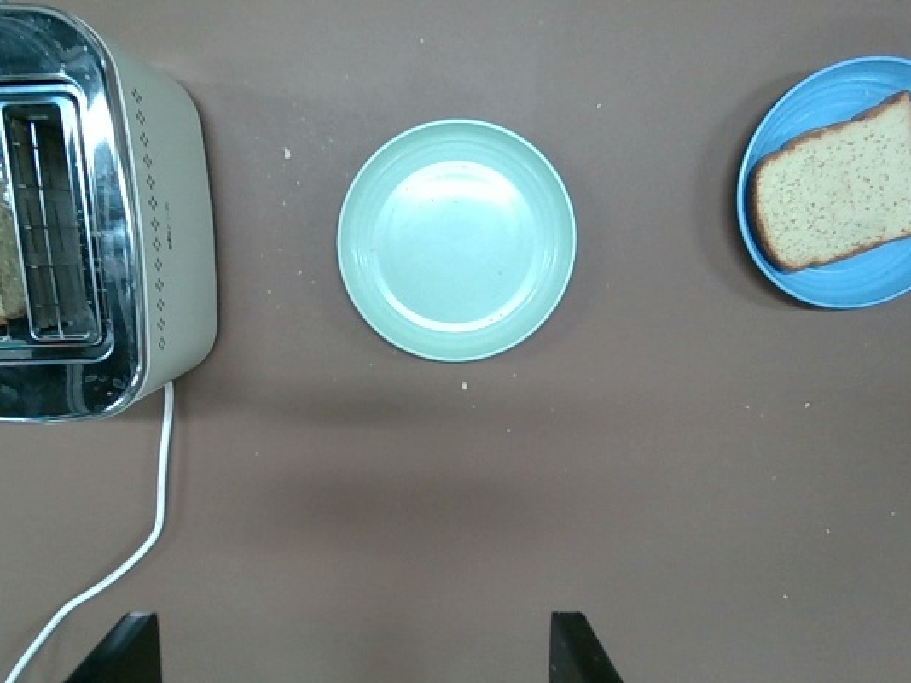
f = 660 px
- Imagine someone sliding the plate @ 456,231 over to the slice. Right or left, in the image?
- right
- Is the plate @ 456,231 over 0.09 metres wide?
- yes
